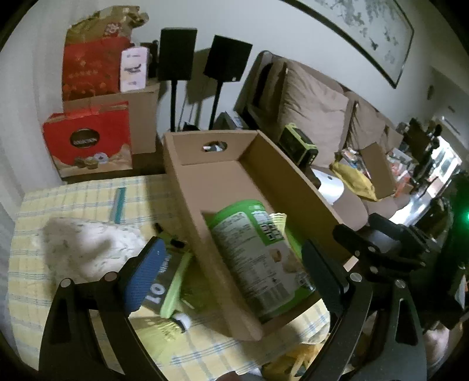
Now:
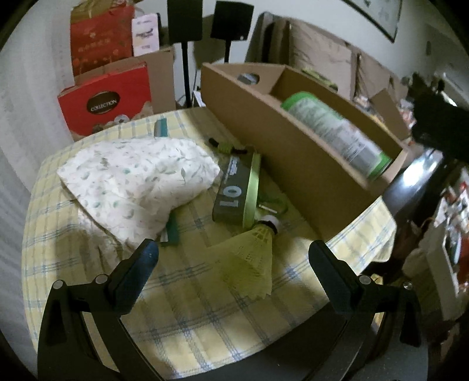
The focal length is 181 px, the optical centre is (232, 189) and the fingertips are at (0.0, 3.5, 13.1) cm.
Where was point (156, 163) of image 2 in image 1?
[102, 254]
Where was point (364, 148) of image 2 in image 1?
[278, 285]
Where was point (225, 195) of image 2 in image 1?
[152, 291]
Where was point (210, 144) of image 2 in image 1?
[156, 229]
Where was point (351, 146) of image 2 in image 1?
[263, 281]
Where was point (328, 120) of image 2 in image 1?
[251, 247]
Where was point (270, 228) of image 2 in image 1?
[179, 326]
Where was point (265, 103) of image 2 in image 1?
[191, 216]
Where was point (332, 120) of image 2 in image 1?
[255, 247]
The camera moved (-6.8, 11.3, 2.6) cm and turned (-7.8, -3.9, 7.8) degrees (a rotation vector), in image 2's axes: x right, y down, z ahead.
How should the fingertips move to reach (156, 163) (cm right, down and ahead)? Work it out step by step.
Match in image 1: (102, 254)
Lens distortion: too large to triangulate
Depth ≈ 18.7 cm
Right of the camera ≈ -8.4 cm
Down from the camera ≈ -2.9 cm
From the fingertips = (right, down, depth) - fingertips = (-8.4, -2.9, 18.7) - (0.0, 3.5, 13.1) = (-8.4, -6.4, 5.6) cm
If I closed now, would that point be between the fingertips? no
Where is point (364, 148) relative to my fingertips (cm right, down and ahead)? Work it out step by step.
Match in image 1: (278, 285)
Lens distortion: too large to triangulate
Depth ≈ 15.1 cm
Right of the camera ≈ 14.0 cm
Down from the camera ≈ -4.4 cm
From the fingertips = (right, down, depth) - fingertips = (14.0, -4.4, 15.1) - (0.0, 3.5, 13.1) = (14.0, -7.9, 2.0) cm
If I closed now, would that point be between the fingertips? no
